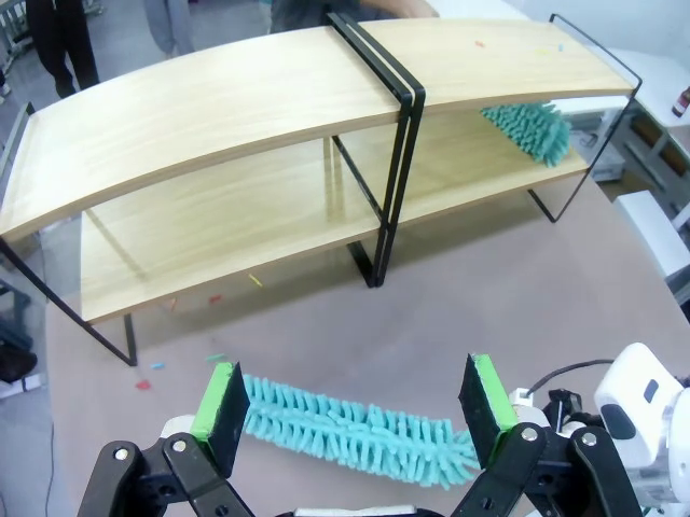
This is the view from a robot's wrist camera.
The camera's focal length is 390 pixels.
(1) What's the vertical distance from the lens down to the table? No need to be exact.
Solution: 56 centimetres
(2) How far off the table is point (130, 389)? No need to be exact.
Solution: 0 centimetres
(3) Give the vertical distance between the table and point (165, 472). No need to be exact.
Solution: 46 centimetres
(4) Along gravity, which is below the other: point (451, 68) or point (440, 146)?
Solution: point (440, 146)
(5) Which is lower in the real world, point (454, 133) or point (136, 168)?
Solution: point (454, 133)
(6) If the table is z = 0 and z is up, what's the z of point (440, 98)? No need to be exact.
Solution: 34 centimetres
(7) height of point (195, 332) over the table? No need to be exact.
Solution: 0 centimetres
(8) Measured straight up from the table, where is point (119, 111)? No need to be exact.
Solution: 34 centimetres
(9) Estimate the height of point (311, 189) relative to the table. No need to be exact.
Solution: 16 centimetres
